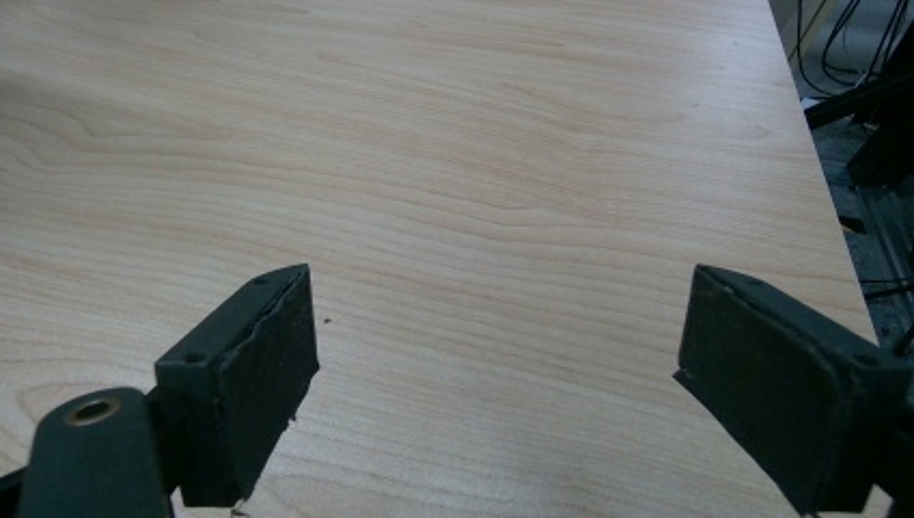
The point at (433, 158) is 0 centimeters above the tabletop.
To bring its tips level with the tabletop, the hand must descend 5 centimeters.
